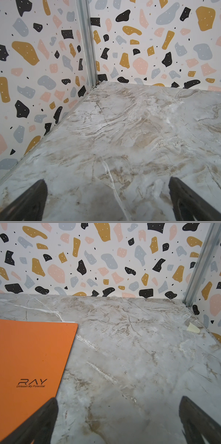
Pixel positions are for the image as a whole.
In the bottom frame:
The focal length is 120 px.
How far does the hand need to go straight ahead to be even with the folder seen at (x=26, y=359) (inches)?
Approximately 4.9 inches.

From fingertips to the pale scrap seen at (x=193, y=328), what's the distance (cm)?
It's 31.0 centimeters.

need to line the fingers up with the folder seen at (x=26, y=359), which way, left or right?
Confirmed: left.

